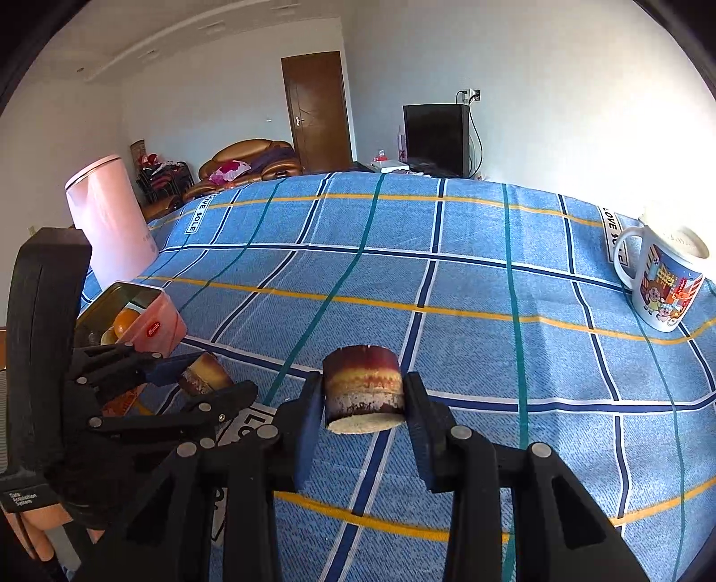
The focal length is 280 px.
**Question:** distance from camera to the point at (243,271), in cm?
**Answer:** Around 29.2 cm.

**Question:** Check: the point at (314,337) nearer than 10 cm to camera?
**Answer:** No.

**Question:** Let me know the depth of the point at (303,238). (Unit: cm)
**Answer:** Around 31.6 cm.

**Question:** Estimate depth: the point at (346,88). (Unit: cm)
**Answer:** Around 322.2 cm.

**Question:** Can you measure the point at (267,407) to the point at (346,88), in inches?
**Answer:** Around 181.0 in.

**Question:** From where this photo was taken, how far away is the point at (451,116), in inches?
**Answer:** Around 46.0 in.

